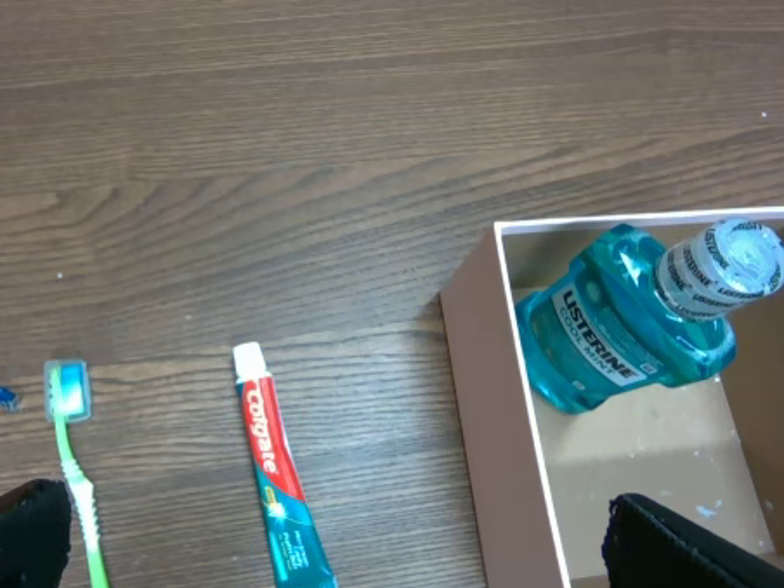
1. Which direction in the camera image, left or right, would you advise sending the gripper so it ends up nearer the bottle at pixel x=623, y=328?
right
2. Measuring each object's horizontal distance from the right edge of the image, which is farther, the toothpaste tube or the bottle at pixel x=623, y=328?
the toothpaste tube
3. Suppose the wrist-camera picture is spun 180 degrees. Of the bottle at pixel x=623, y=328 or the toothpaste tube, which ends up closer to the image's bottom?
the bottle
